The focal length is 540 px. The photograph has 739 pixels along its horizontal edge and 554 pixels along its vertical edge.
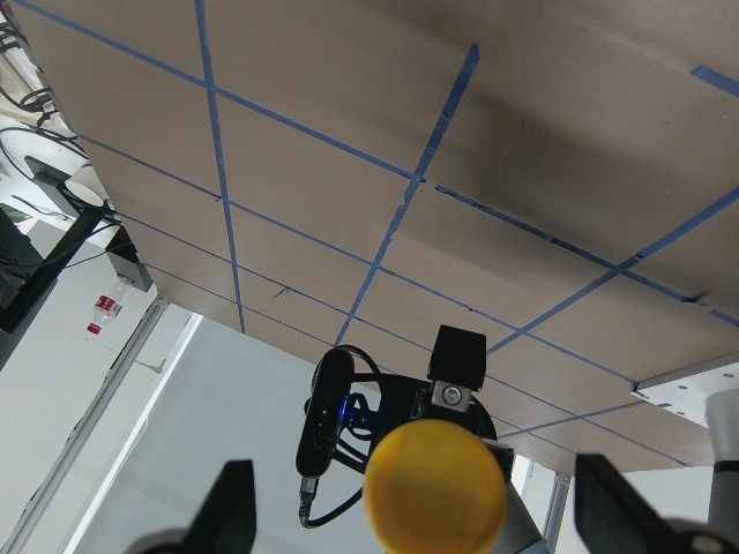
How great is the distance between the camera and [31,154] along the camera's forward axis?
1128 millimetres

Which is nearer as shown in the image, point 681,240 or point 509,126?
point 509,126

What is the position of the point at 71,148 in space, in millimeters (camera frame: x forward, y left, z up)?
(1010, 567, 243)

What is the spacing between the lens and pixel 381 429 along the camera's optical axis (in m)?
0.341

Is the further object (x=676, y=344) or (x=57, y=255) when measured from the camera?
(x=57, y=255)

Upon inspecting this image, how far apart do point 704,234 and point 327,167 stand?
0.389 m

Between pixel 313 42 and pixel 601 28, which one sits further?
pixel 313 42

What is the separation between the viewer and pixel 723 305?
1.863 ft

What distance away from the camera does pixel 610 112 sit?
1.356ft

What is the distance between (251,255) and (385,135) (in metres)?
0.473

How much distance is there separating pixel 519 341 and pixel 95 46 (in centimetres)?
68.4

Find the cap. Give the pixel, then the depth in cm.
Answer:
(437, 486), 15.5 cm

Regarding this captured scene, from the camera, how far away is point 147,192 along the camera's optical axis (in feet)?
2.853

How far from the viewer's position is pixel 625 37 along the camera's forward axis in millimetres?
358

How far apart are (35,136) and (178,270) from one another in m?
0.373

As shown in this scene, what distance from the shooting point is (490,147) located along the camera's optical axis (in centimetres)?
49.3

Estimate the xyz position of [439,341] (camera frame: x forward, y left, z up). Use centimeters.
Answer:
(29.1, -3.7, -3.5)

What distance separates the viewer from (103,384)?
1.358 m
